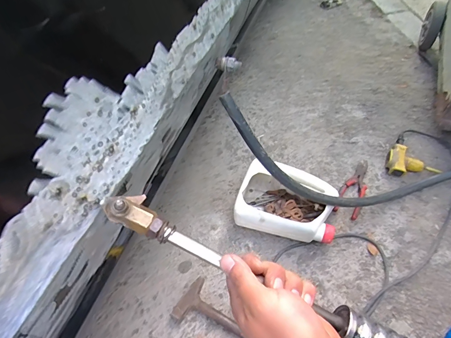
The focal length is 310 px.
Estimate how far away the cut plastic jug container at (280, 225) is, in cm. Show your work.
Edge pixels: (234, 204), (336, 230)
True span parallel to the image plane ≈ 25.5 cm
Span in pixels = √((336 - 234)² + (230 - 204)²) = 105 px
Depth = focal length × true span / span in pixels = 310 × 25.5 / 105 = 75.3 cm
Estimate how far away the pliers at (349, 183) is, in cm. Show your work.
Edge pixels: (367, 162), (350, 218)
True span parallel to the image plane ≈ 15.1 cm
Span in pixels = √((367 - 350)² + (218 - 162)²) = 59 px
Depth = focal length × true span / span in pixels = 310 × 15.1 / 59 = 79.3 cm
